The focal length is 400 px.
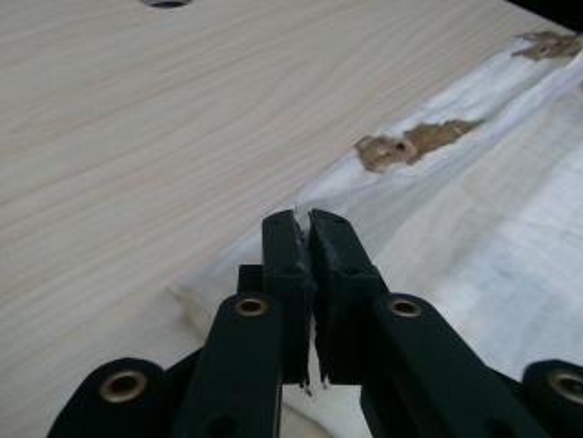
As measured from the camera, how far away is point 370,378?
0.076 meters

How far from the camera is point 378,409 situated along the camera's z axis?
71 millimetres

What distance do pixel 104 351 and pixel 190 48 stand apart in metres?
0.219

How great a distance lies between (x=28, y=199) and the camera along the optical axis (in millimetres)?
192

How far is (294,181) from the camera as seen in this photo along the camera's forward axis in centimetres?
21.8

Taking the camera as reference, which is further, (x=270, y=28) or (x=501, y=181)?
(x=270, y=28)

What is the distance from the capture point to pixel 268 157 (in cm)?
22.6

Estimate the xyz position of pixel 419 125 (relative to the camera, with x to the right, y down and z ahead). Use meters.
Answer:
(0.070, -0.052, 0.222)

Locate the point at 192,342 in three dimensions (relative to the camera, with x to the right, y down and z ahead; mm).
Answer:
(-41, 51, 161)

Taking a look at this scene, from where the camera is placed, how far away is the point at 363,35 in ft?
1.036

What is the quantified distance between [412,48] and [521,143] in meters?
0.113

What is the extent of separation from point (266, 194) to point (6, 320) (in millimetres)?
130

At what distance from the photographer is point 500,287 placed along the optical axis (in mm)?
191

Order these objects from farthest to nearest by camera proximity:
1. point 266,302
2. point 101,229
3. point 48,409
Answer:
point 101,229
point 48,409
point 266,302

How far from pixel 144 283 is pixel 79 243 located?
0.040m

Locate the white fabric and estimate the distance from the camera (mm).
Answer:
(520, 229), 214 mm

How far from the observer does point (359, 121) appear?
0.830 feet

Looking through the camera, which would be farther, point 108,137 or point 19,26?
point 19,26
